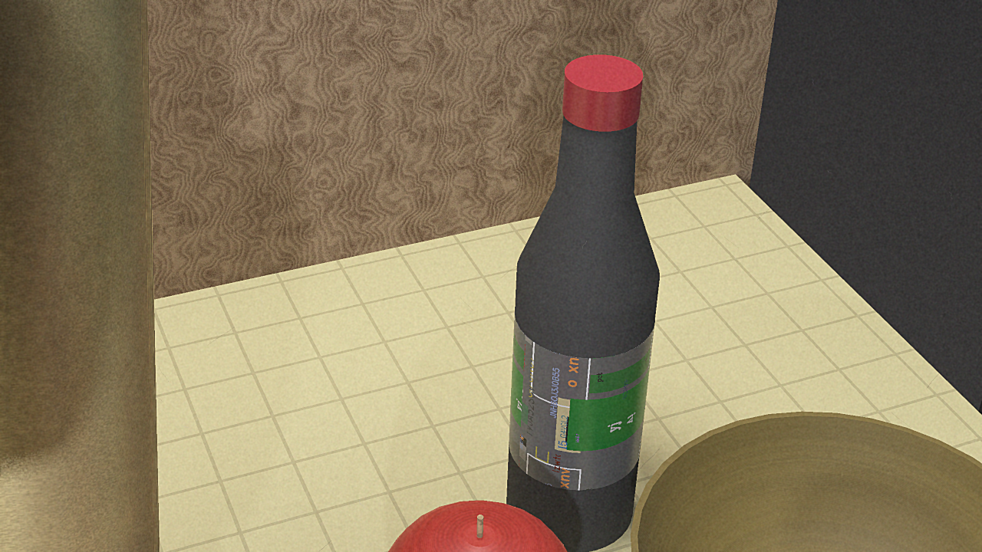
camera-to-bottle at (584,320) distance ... 60cm
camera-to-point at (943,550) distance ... 66cm
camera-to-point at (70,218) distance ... 34cm
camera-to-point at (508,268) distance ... 86cm
